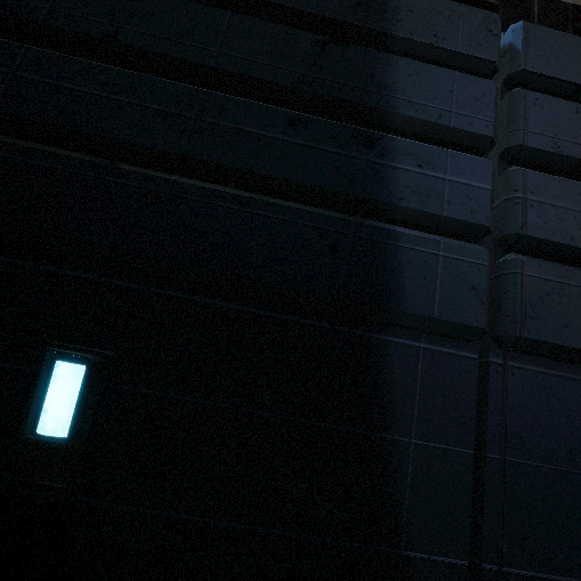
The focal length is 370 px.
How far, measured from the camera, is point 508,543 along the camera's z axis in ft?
8.52

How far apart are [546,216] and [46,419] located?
4272 millimetres

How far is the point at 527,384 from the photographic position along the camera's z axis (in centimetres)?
293

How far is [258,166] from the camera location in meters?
3.09

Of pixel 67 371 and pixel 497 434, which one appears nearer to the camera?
pixel 67 371

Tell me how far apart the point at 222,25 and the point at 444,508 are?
4.55m

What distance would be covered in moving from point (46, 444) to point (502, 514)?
10.8 feet

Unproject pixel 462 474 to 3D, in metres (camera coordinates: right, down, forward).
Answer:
(1.33, 1.41, 2.71)

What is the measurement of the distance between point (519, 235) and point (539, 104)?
1511 mm

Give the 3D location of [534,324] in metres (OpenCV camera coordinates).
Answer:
(2.00, 0.28, 2.85)

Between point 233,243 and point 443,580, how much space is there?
113 inches

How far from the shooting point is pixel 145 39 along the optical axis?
11.0 feet

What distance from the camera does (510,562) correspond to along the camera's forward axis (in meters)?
2.56

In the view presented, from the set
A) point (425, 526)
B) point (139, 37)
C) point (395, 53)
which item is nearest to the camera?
point (425, 526)

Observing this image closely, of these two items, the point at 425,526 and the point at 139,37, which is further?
the point at 139,37

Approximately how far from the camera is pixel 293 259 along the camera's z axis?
2880 mm

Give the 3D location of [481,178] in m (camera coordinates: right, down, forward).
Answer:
(1.74, -1.02, 3.20)

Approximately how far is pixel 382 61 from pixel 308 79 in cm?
79

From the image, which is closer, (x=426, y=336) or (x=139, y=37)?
(x=426, y=336)

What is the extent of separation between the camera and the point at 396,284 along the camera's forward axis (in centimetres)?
287

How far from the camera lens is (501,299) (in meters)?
2.98

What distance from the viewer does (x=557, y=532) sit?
263cm

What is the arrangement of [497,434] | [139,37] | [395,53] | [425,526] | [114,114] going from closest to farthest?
[425,526], [497,434], [114,114], [139,37], [395,53]
